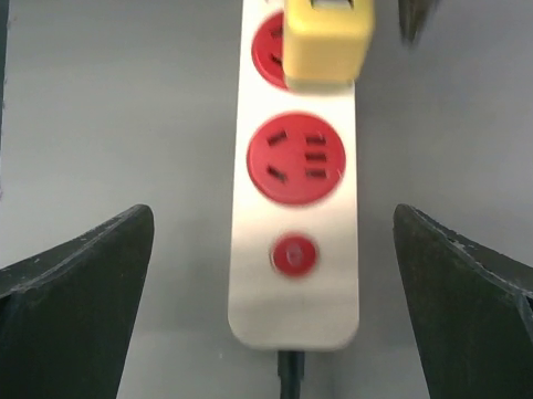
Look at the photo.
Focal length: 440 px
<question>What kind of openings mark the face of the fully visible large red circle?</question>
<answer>It has several narrow dark slots, some of them slanted.</answer>
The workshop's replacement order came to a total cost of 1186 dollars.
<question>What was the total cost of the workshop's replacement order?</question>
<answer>1186 dollars</answer>
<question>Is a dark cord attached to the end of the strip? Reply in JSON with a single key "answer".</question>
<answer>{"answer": "yes"}</answer>
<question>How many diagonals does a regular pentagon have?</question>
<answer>A regular pentagon has five diagonals.</answer>
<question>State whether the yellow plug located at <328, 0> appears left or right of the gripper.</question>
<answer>Hmm, right.</answer>
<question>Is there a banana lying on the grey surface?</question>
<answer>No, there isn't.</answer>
